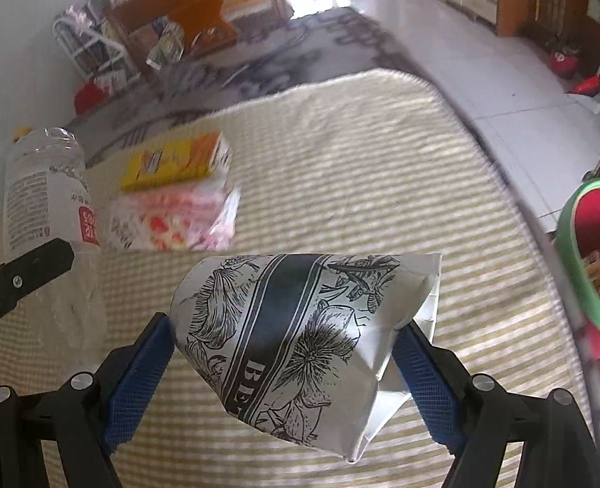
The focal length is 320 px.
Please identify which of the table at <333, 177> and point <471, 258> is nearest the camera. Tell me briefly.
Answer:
I'd say point <471, 258>.
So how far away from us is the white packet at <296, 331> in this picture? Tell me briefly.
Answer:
0.102 m.
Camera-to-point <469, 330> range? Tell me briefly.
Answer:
Roughly 0.199 m.
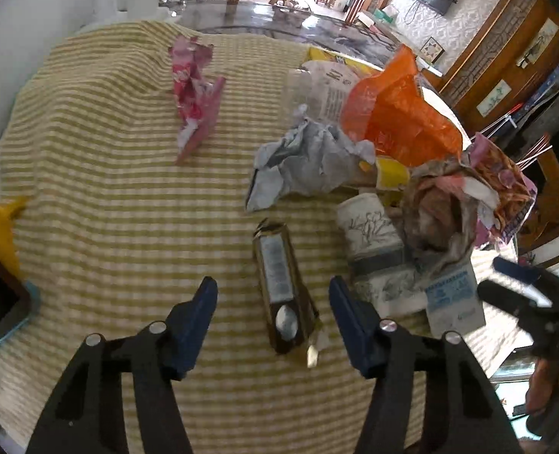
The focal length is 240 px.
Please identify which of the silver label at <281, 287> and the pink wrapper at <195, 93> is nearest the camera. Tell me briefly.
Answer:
I'd say the silver label.
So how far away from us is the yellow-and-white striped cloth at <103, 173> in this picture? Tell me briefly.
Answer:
0.155 m.
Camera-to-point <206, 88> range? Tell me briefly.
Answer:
Roughly 0.173 m.
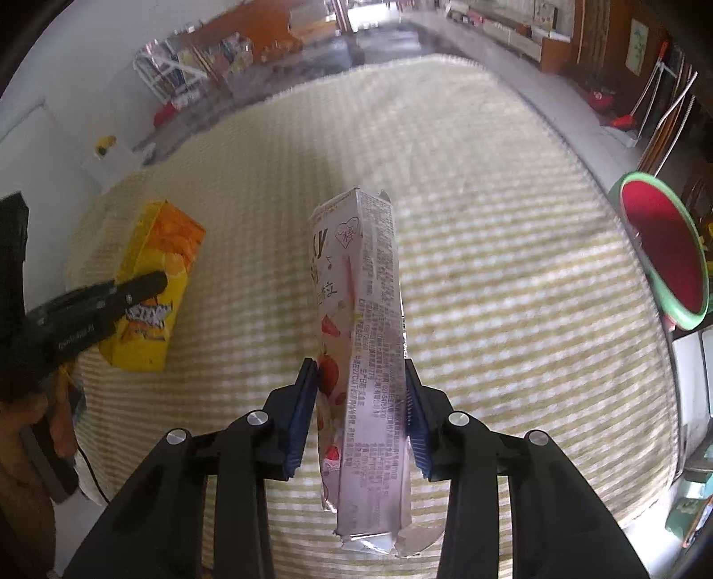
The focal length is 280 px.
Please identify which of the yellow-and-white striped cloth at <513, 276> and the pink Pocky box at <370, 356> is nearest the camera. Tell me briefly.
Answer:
I'd say the pink Pocky box.
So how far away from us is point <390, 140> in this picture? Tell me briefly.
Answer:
0.226 m.
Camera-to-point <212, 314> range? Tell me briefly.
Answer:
Roughly 0.206 m.
